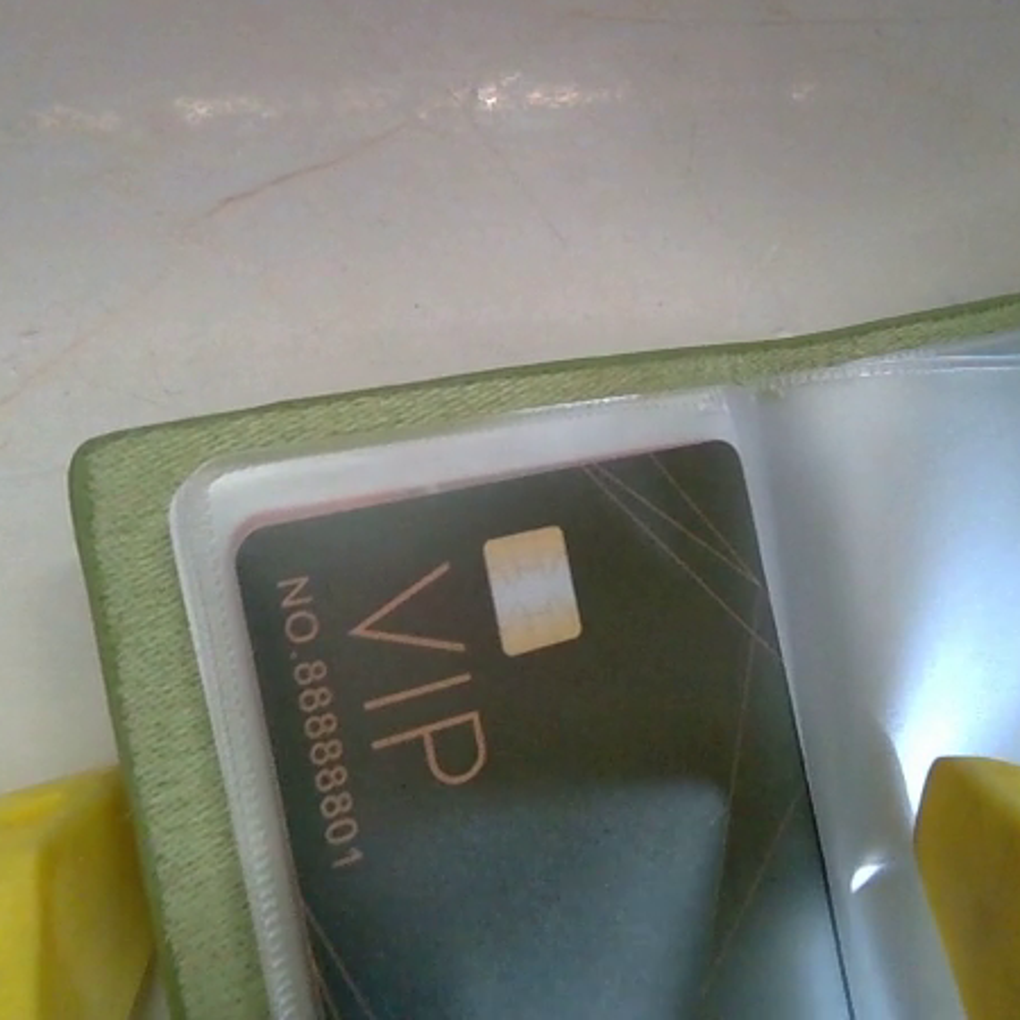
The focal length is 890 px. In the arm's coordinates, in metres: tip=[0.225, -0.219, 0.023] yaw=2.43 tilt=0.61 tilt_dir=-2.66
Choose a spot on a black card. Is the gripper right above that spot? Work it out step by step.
Black card: at (527, 701)
Going straight down, the gripper lands at: (539, 806)
Gap right in the picture ≈ -0.004 m
Gap up in the picture ≈ 0.012 m
Picture right, in the arm's axes = (cos(yaw), sin(yaw)) = (cos(2.43), sin(2.43)) = (-0.757, 0.653)
Picture up, in the arm's axes = (-sin(yaw), cos(yaw)) = (-0.653, -0.757)
Move = gap right · picture right + gap up · picture up = -0.004 · (-0.757, 0.653) + 0.012 · (-0.653, -0.757) = (-0.005, -0.012) m
Target = tip + move = (0.225, -0.219) + (-0.005, -0.012) = (0.220, -0.231) m
Distance to move = √((-0.005)² + (-0.012)²) = 0.013 m
Lined up (within 0.02 m)? 0.013 < 0.02, so yes
